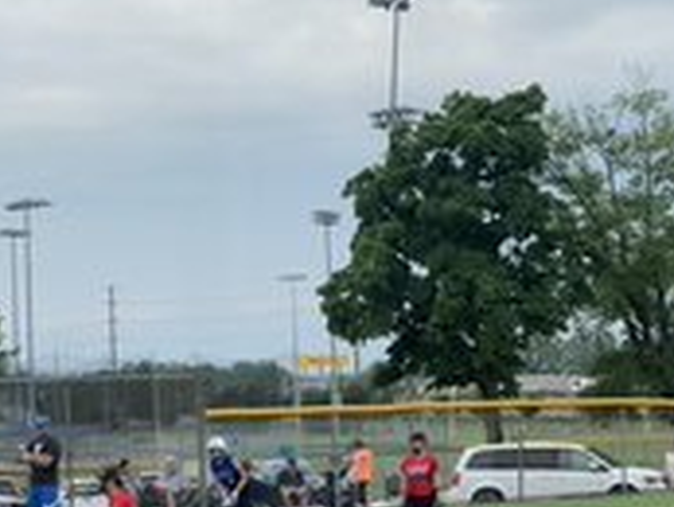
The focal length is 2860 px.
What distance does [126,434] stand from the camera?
49.8 metres

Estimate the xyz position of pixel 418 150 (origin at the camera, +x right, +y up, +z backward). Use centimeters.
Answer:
(221, 269, -7508)

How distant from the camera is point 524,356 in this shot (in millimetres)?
75374

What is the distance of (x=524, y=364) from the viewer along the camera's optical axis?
76368 millimetres

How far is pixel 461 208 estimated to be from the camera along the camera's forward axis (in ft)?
243

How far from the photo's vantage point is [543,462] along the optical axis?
56891 millimetres

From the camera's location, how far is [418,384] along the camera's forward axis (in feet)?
263

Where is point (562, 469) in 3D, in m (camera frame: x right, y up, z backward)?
(4.52, -4.30, -56.98)

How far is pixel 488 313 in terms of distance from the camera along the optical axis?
73792mm

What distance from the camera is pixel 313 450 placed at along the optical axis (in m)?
56.4

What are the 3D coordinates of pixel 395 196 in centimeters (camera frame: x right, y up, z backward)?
(160, 147, -7507)

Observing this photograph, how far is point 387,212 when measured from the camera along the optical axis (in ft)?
247
